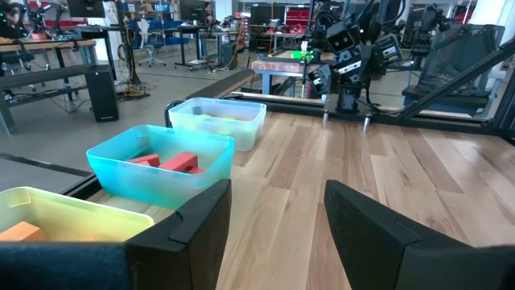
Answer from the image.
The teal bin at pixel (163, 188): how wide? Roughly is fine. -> 20 centimetres
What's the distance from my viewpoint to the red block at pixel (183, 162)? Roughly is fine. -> Depth: 41 centimetres.
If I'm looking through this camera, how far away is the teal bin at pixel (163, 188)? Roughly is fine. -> I'd say 34 centimetres.
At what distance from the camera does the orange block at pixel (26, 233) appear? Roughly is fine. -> It's about 27 centimetres away.
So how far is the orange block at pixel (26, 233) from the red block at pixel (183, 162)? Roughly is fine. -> Looks like 20 centimetres.
